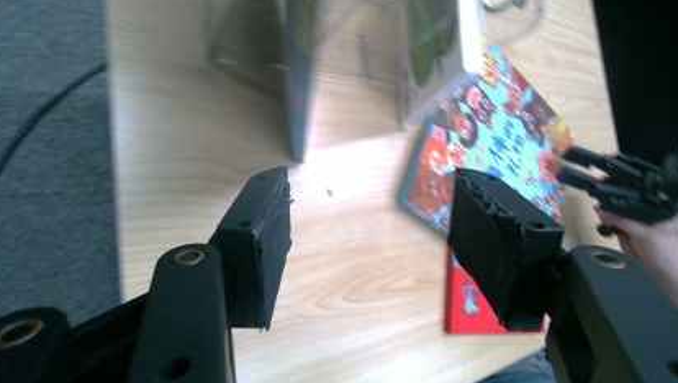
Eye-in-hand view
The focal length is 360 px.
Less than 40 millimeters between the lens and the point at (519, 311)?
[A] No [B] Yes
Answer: A
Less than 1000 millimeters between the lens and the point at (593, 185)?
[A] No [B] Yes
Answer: B
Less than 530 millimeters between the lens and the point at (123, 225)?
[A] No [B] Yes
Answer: B
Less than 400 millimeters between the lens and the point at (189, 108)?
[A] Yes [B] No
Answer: A
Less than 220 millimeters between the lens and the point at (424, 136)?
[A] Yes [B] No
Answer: B
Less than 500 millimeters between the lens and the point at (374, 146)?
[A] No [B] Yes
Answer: B
